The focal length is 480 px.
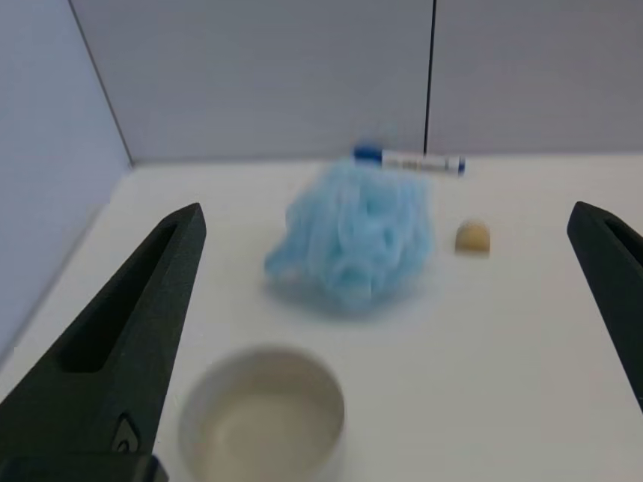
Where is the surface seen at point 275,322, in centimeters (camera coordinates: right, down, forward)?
(-4.3, 7.7, 46.7)

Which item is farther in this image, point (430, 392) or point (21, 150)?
point (21, 150)

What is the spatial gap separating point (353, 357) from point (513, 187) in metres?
0.307

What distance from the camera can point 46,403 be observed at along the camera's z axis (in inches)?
2.76

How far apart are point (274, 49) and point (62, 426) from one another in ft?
1.814

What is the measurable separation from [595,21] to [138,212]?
0.576 meters

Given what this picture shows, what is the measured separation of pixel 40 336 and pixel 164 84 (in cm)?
32.1

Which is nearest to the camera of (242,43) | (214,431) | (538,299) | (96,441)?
(96,441)

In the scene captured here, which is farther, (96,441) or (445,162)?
(445,162)

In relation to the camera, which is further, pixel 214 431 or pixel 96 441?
pixel 214 431

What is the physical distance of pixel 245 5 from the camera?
529mm

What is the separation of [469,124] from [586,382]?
0.347m

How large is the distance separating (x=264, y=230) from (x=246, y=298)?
0.100 metres

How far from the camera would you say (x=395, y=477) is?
0.355 m

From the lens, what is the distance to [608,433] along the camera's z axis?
0.360 m

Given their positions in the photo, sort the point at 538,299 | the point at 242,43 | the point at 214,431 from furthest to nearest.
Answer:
the point at 242,43 → the point at 538,299 → the point at 214,431

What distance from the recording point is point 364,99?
59.8cm

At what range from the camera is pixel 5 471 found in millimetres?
61

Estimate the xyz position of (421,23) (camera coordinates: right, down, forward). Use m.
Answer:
(0.112, -0.243, 0.528)

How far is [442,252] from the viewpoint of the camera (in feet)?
1.676

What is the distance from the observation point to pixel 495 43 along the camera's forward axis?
536mm

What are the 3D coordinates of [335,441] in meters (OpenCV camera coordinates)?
(0.011, 0.140, 0.340)

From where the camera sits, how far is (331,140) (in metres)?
0.641
